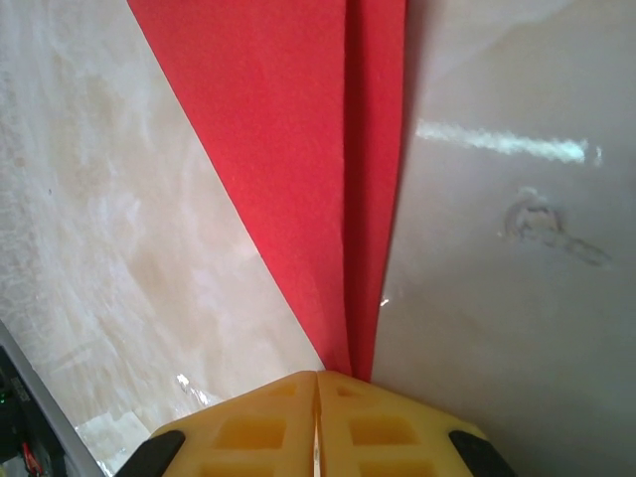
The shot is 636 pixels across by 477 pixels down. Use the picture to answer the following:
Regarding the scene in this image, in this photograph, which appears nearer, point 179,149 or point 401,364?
point 401,364

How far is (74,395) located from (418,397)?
0.855 feet

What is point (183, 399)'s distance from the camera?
0.145 m

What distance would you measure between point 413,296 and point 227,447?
4.1 cm

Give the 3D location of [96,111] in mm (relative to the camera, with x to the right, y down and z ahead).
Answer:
(-84, -50, 147)

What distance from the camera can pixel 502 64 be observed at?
0.056 m

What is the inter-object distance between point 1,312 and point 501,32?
1.538 ft

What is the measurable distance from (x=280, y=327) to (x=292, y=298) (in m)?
0.012

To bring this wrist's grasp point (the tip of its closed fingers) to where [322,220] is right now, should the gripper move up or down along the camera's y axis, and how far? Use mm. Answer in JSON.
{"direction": "up", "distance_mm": 40}

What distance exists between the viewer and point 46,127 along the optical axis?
0.188m

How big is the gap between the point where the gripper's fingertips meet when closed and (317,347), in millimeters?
12

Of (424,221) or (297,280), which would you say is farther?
(297,280)

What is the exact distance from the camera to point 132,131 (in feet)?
0.431

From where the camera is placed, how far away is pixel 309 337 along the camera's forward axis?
0.091 metres

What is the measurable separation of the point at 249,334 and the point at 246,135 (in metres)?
0.054

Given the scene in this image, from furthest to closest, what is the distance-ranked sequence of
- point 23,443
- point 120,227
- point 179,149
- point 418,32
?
point 23,443, point 120,227, point 179,149, point 418,32

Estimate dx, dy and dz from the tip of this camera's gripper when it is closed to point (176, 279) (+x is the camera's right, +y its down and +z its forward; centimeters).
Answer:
(-4.8, -2.3, 3.8)

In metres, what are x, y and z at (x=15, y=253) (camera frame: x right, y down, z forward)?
(-0.223, 0.008, 0.285)

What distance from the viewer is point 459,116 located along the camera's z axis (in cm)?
6.1

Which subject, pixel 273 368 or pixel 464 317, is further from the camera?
pixel 273 368

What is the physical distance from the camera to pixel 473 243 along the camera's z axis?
64mm

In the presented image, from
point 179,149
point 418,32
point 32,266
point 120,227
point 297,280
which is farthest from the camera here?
point 32,266

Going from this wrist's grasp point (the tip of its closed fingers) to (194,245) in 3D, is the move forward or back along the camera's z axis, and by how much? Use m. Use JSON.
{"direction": "forward", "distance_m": 0.026}

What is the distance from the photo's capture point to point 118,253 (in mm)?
158

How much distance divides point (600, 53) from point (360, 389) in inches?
2.65

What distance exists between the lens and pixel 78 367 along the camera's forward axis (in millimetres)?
231

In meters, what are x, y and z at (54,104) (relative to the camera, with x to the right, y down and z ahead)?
(-0.120, -0.063, 0.175)
